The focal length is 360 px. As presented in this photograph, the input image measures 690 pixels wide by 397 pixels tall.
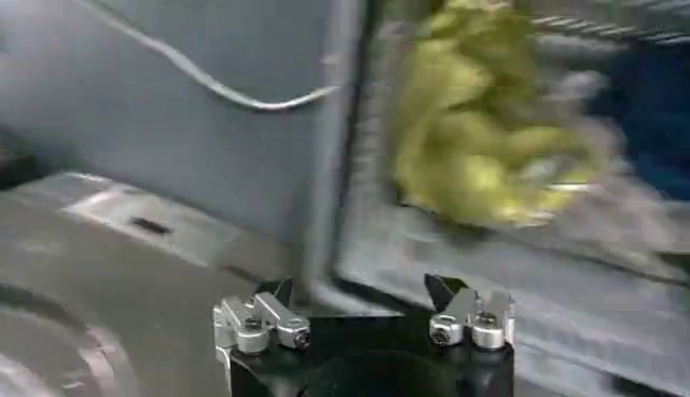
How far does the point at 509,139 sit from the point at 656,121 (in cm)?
12.6

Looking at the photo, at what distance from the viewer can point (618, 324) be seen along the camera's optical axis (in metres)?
0.353

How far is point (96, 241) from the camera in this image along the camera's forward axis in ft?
1.725

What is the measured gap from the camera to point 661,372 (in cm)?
31.0

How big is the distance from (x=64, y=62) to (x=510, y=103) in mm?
696

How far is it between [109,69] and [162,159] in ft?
0.525

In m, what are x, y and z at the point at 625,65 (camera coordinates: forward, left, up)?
(0.314, -0.249, 0.123)

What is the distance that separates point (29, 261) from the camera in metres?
0.482

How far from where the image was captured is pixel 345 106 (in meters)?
0.243

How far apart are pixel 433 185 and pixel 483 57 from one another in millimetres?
127

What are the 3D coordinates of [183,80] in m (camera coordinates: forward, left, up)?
(0.538, 0.247, 0.186)

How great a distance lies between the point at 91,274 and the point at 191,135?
248mm

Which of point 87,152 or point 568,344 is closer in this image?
point 568,344

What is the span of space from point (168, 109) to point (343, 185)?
16.86 inches

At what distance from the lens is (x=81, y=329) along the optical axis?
41.4 centimetres

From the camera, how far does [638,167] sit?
1.088 ft

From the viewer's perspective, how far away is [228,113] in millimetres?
539

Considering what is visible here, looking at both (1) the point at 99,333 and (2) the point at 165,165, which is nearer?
(1) the point at 99,333

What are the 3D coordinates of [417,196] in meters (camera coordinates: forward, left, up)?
(0.381, -0.077, 0.007)

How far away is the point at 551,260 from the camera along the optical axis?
40.4 centimetres
